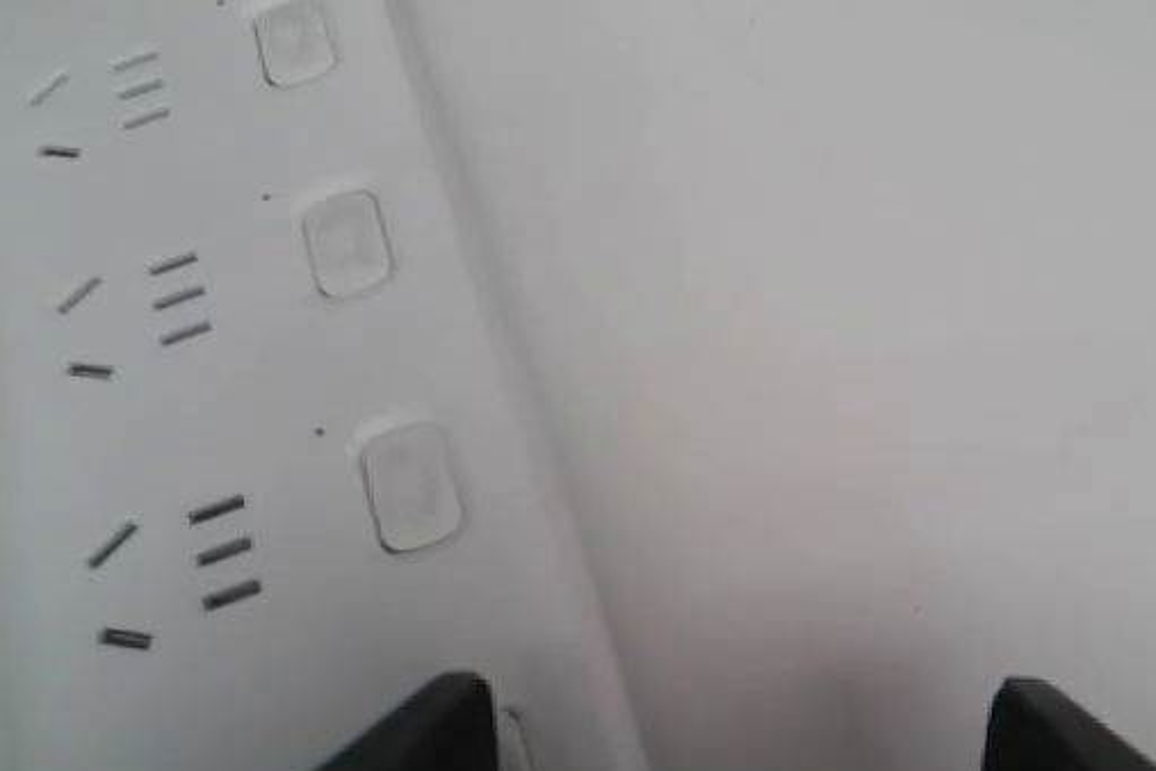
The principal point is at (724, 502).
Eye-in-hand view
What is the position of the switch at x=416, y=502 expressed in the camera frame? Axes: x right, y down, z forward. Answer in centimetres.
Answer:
-4.0, 0.0, 14.7
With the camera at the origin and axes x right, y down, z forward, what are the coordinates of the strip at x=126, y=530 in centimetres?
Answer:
-8.0, 0.4, 15.1
